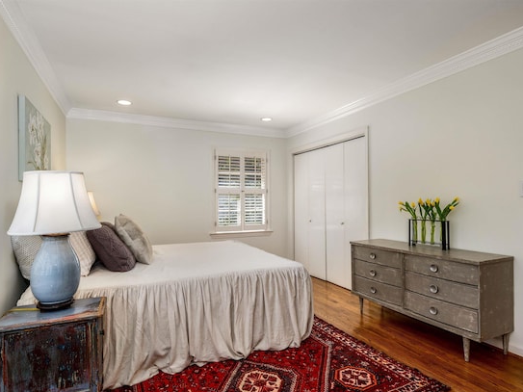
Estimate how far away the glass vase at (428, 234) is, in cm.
296.9
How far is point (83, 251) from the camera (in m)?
2.38
